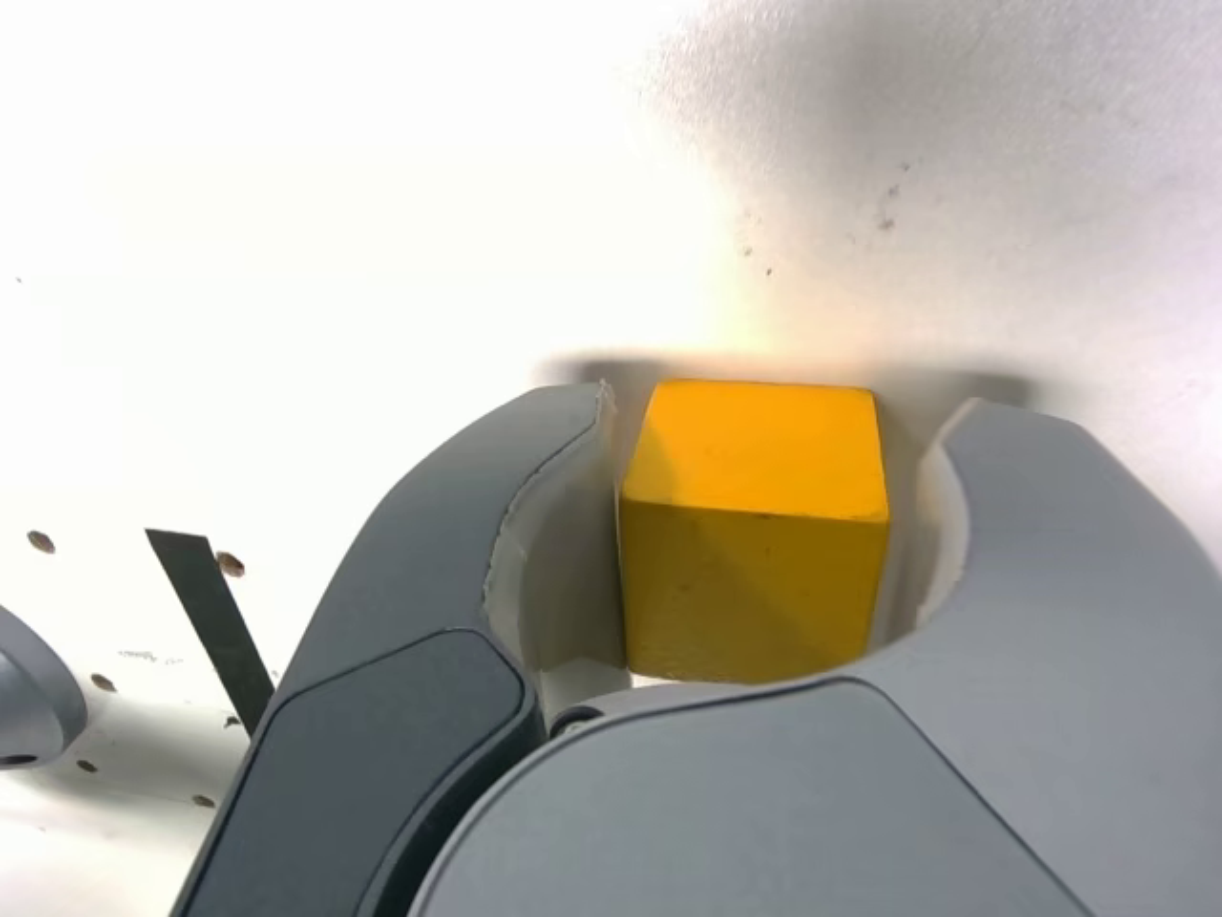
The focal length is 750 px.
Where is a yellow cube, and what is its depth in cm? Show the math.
Position in the image: (758, 524)
Endpoints: (620, 526), (887, 539)
Apparent size = sqrt((887 - 620)^2 + (539 - 526)^2) = 267 px
Actual size ≈ 3.9 cm
Distance = focal length * actual size / apparent size = 750 * 3.9 / 267 = 11.0 cm
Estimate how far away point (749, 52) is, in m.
0.112
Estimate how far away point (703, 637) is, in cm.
12.2
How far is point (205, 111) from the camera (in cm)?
13.5
